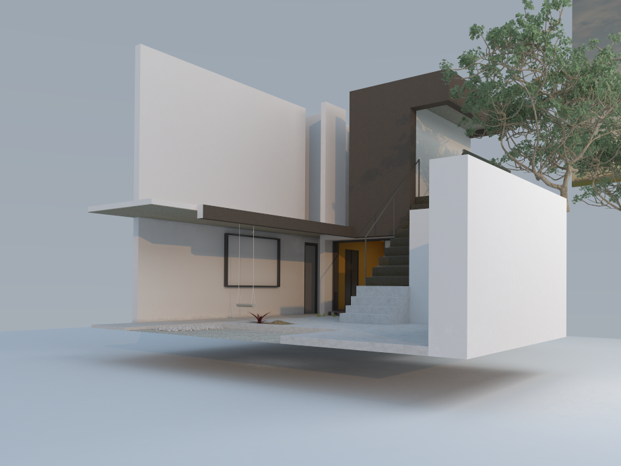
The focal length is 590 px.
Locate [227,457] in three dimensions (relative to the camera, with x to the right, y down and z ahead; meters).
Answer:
(-0.70, 1.91, 4.92)

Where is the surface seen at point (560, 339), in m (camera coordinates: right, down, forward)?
(7.24, 3.07, 17.07)

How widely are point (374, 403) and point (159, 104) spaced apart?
852cm

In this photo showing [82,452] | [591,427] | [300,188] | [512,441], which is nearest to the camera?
[82,452]

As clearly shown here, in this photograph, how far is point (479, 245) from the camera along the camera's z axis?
7125mm

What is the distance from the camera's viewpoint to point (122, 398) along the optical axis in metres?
7.53

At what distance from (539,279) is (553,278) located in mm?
773

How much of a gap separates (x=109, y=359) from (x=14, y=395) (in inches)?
154

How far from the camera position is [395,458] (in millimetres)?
4943

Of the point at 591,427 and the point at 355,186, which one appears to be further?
the point at 355,186

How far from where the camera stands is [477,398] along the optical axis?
773cm

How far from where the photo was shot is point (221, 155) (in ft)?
47.2

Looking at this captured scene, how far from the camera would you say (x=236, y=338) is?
9.22 m

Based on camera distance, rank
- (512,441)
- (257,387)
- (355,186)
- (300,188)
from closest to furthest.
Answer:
(512,441), (257,387), (355,186), (300,188)

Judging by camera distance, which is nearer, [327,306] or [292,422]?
[292,422]

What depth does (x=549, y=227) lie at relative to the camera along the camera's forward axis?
941 cm

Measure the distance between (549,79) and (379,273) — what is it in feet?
16.4

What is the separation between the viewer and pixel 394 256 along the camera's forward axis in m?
13.0

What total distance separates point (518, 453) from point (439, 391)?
10.2ft

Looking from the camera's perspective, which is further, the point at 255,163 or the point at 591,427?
the point at 255,163

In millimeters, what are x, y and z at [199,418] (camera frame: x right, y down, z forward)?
(-1219, 2038, 6402)

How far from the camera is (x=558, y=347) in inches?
572

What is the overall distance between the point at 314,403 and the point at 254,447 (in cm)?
216
